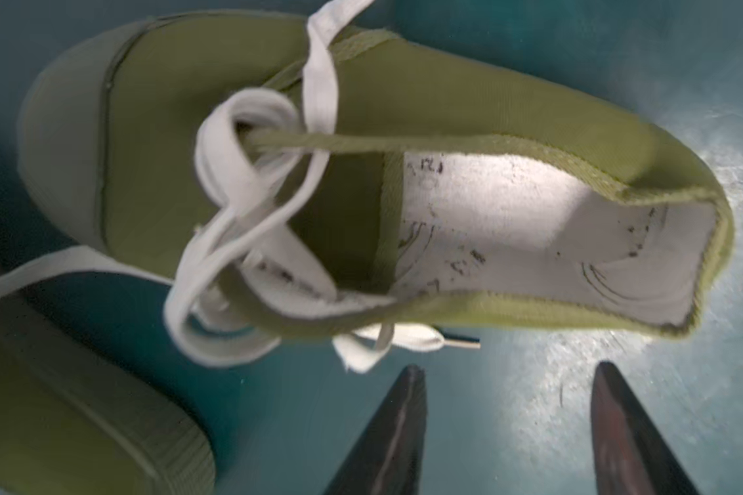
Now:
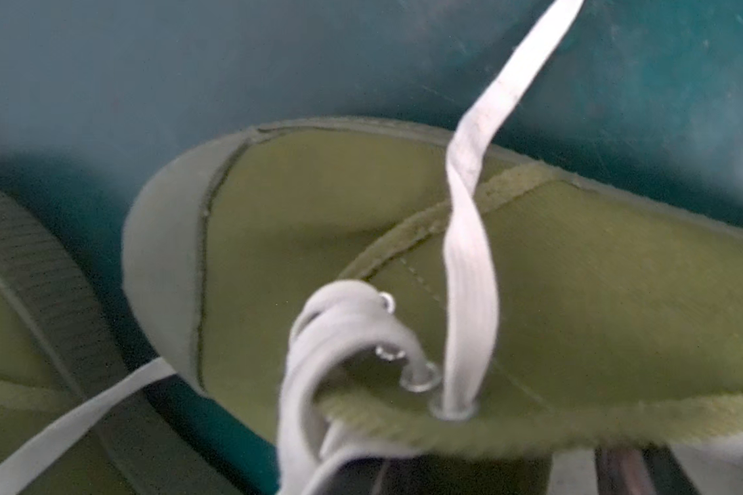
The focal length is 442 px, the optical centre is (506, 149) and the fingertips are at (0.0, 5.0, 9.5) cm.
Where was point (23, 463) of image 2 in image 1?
out of view
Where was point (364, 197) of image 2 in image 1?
[250, 58]
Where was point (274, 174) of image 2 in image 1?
[171, 48]
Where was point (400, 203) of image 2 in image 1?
[279, 59]
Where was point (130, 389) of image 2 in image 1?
[17, 282]
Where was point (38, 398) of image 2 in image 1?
out of view
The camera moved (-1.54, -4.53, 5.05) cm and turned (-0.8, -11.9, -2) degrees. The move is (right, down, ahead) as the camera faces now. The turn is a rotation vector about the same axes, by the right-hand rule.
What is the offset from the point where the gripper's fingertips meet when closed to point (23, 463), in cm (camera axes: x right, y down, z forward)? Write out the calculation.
In image 1: out of view, so can't triangulate
Depth ≈ 14.9 cm
Right of the camera ≈ -16.4 cm
Down from the camera ≈ 10.0 cm
Offset = (right, down, depth) - fingertips = (-16.4, 10.0, 14.9) - (0.0, 5.0, 9.5) = (-16.4, 5.0, 5.4) cm
Would closing now pinch that exact spot? no
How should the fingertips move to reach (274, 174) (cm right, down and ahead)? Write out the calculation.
In image 1: (171, 48)
Lens distortion: small
Corrected for the turn = (171, 48) rotated by (0.8, 11.9, 2) degrees = (300, 45)
Shift in y = 45 - 174 = -129 px
Pixels from centre = 45 - 149 = -104 px
Depth = (focal length · move down - pixels from centre · move ahead) / shift = (442 · (-4.53) - (-104) · 5.05) / (-129) = (-2002.26 - (-525.2)) / (-129) = -1477.06 / (-129) = 11.5 cm
Right of the camera = (x - centre x) · depth / focal length = (274 - 506) · 11.5 / 442 = -6.0 cm
Down from the camera = (y - centre y) · depth / focal length = (174 - 149) · 11.5 / 442 = 0.7 cm
Offset = (right, down, depth) - fingertips = (-6.0, 0.7, 11.5) - (0.0, 5.0, 9.5) = (-6.0, -4.3, 2.0) cm
Would closing now pinch that exact spot? no
